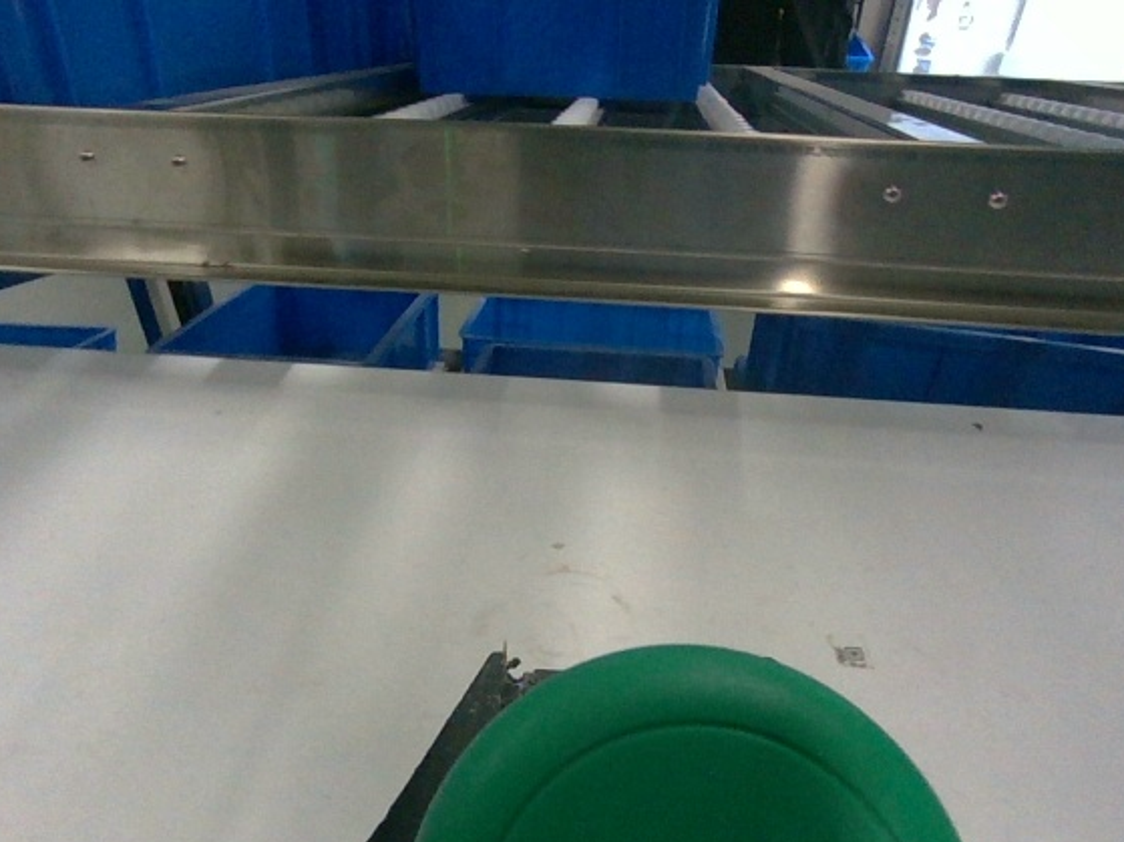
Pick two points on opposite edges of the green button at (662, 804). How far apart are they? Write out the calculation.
Real span: about 4.6 cm
Endpoints: (431, 804), (942, 804)
Span in pixels = 942 - 431 = 511 px
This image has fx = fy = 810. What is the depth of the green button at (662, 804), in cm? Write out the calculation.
Distance from the camera = focal length * real span / span in pixels = 810 * 4.6 / 511 = 7.3 cm
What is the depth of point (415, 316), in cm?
139.5
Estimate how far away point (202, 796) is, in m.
0.322
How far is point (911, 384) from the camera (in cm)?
82.7
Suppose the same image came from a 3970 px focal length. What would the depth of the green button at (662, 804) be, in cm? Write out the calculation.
Distance from the camera = focal length * real span / span in pixels = 3970 * 4.6 / 511 = 35.7 cm
